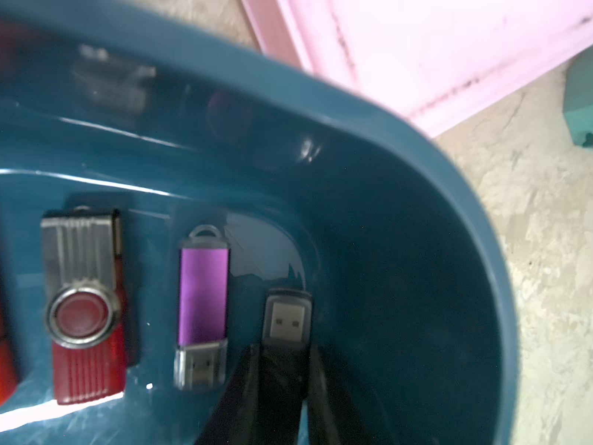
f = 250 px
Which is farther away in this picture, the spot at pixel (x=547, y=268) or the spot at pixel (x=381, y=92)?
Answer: the spot at pixel (x=547, y=268)
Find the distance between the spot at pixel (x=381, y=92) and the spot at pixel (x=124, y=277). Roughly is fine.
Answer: about 103 mm
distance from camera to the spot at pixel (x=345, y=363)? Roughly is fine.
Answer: about 91 mm
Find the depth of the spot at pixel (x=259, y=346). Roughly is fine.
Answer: about 95 mm
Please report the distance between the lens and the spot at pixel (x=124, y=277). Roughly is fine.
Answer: about 83 mm
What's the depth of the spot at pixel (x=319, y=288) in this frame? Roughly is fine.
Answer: about 102 mm
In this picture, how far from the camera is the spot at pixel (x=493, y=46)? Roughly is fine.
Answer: about 98 mm
